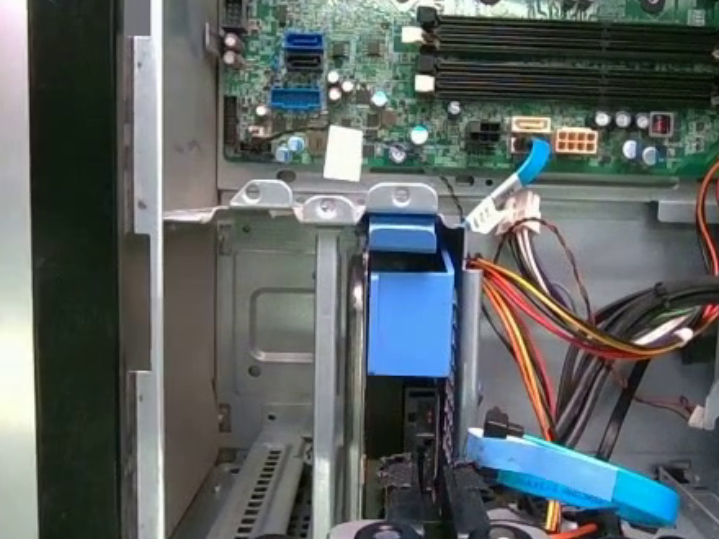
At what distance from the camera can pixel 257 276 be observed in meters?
0.32

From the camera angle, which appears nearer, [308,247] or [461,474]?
[461,474]

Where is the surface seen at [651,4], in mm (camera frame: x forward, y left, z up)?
(288, -135, 123)

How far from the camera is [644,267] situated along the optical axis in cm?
31.2

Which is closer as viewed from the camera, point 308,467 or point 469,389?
point 469,389

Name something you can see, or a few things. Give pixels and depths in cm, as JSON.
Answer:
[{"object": "green motherboard", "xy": [520, 0], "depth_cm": 29.0}]

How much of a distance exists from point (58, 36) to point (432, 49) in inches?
7.09

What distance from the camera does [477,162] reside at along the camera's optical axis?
0.30 meters

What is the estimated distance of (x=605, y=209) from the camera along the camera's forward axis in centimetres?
30.8

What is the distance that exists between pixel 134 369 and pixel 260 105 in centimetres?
17.2

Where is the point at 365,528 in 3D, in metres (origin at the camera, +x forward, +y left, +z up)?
(0.119, -0.001, -0.047)

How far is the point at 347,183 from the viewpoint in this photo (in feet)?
0.99

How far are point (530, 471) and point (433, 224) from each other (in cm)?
6.8

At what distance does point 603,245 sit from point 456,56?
116 millimetres

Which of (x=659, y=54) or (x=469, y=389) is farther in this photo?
(x=659, y=54)

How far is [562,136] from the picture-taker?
11.35 inches

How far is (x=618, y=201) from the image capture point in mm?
308

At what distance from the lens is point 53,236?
0.14m
